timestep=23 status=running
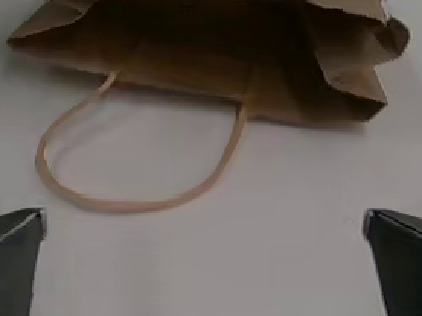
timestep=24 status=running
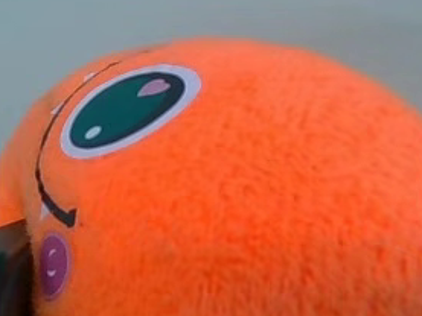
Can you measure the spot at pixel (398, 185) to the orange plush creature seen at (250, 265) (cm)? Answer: 1.9
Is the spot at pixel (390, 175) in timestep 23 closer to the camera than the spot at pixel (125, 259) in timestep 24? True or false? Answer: false
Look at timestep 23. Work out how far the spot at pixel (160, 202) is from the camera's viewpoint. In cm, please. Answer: 26.3
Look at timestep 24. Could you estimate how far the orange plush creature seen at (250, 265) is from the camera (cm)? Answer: 6.3
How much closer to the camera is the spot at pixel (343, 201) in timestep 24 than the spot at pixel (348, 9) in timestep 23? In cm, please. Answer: 22.9
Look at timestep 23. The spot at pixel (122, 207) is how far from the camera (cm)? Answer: 25.9
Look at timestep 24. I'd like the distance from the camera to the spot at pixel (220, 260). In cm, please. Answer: 6.3
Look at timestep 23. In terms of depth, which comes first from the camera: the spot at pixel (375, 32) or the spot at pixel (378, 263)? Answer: spot at pixel (378, 263)
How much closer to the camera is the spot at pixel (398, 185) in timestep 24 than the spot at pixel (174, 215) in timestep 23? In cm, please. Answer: 19.4
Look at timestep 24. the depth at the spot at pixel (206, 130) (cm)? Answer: 7.4
